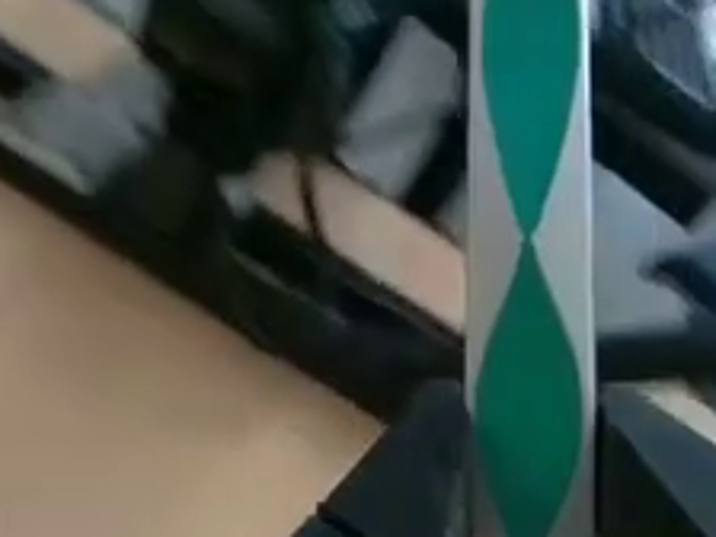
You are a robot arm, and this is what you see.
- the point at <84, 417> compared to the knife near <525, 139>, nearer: the knife near <525, 139>
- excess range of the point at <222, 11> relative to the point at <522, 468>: 33 centimeters
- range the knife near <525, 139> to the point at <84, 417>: 34 centimeters
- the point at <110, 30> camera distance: 63 centimeters
